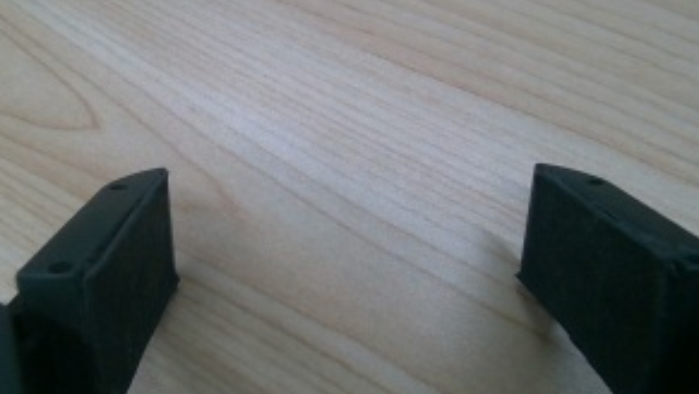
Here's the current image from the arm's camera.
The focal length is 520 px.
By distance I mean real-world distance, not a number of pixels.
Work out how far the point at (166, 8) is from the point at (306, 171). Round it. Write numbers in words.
six centimetres
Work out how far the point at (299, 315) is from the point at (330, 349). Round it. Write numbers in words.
one centimetre
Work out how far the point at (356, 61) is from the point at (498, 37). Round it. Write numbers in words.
four centimetres
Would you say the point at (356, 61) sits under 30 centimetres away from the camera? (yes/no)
yes
